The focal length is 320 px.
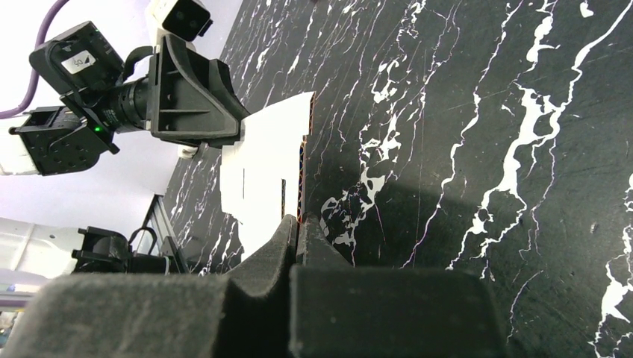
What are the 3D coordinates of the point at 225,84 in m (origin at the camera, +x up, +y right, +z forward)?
(0.107, -0.100, 0.352)

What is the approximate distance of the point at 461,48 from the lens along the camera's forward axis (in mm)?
232

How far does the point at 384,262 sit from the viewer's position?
230 millimetres

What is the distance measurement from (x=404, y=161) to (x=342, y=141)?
0.08 metres

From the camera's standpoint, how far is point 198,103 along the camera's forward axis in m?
0.30

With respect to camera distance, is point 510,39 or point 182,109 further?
point 182,109

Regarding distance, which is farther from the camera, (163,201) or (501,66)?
(163,201)

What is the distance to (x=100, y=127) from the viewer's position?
1.162 feet

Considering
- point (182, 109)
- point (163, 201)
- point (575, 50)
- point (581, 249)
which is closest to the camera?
point (581, 249)

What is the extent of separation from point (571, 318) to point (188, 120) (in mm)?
309

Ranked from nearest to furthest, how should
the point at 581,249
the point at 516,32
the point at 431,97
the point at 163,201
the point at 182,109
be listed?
the point at 581,249 < the point at 516,32 < the point at 431,97 < the point at 182,109 < the point at 163,201

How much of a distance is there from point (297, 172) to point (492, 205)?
113 mm

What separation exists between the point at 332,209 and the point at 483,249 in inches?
5.29

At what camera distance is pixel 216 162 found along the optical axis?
1.805ft

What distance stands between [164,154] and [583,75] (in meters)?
0.78

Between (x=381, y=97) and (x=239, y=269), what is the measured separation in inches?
9.21

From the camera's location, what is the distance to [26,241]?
0.42 meters

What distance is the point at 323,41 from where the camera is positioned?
390 millimetres

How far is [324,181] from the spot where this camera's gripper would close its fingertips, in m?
0.16

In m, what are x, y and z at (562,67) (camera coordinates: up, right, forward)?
(0.063, 0.135, 0.176)

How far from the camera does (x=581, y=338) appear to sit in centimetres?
13.9

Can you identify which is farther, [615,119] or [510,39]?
[510,39]

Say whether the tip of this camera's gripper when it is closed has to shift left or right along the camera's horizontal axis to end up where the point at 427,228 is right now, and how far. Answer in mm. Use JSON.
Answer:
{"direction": "right", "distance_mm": 80}

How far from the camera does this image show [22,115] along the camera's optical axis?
35.6cm

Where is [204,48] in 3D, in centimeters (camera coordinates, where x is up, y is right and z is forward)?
(30.9, -25.8, 73.9)

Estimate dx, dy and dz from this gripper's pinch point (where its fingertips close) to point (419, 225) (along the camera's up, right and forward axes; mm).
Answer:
(-11, 77, 67)

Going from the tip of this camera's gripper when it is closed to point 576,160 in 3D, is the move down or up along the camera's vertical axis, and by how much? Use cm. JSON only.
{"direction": "up", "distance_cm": 2.8}
